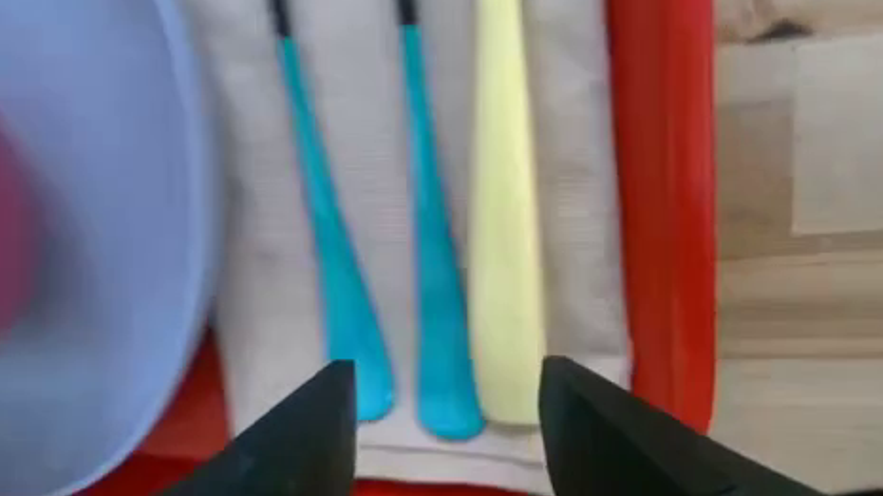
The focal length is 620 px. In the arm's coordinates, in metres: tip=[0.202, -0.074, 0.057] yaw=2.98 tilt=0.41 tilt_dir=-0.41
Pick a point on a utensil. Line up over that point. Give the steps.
Utensil: at (504, 221)
Where the gripper would land: (515, 298)
Error right in the image ≈ -0.003 m
Error up in the image ≈ 0.021 m
Image right, in the arm's axes = (cos(yaw), sin(yaw)) = (cos(2.98), sin(2.98)) = (-0.987, 0.161)
Image up, in the arm's axes = (-sin(yaw), cos(yaw)) = (-0.161, -0.987)
Move = error right × image right + error up × image up = -0.003 × (-0.987, 0.161) + 0.021 × (-0.161, -0.987) = (0.000, -0.021) m
Goal = tip + move = (0.202, -0.074) + (0.000, -0.021) = (0.202, -0.095) m
Length of the move = √(0.000² + (-0.021)²) = 0.021 m
Already lined up (within 0.02 m)? 0.021 ≥ 0.02, so no
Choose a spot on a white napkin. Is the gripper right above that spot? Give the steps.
White napkin: at (344, 18)
Where the gripper would land: (515, 298)
Error right in the image ≈ -0.049 m
Error up in the image ≈ 0.071 m
Image right, in the arm's axes = (cos(yaw), sin(yaw)) = (cos(2.98), sin(2.98)) = (-0.987, 0.161)
Image up, in the arm's axes = (-sin(yaw), cos(yaw)) = (-0.161, -0.987)
Move = error right × image right + error up × image up = -0.049 × (-0.987, 0.161) + 0.071 × (-0.161, -0.987) = (0.037, -0.078) m
Goal = tip + move = (0.202, -0.074) + (0.037, -0.078) = (0.239, -0.152) m
Length of the move = √(0.037² + (-0.078)²) = 0.086 m
Lined up (within 0.02 m)? 0.086 ≥ 0.02, so no
